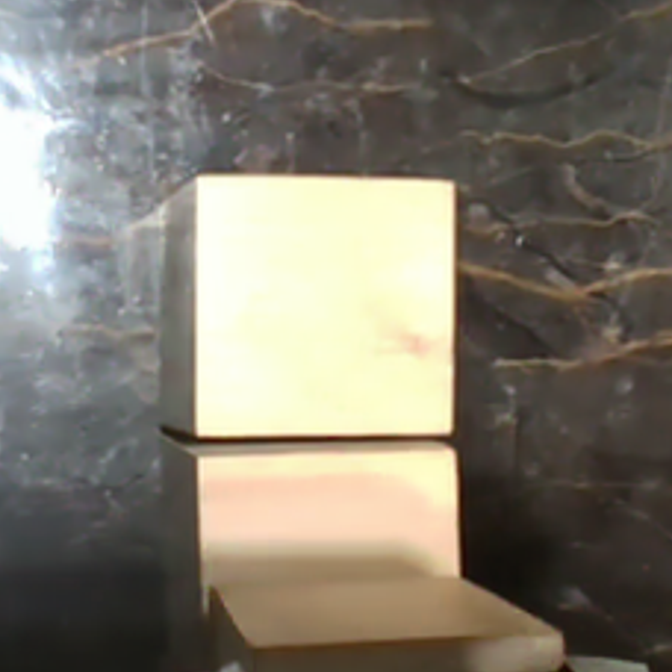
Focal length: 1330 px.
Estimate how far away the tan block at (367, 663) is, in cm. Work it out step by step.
Physical size ≈ 4.4 cm
Opposite edges: (244, 668), (562, 656)
Size in the image = √((562 - 244)² + (668 - 656)²) = 318 px
Depth = focal length · physical size / size in the image = 1330 · 4.4 / 318 = 18.4 cm
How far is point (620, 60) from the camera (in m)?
0.308
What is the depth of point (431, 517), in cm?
24.9
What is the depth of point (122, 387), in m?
0.291
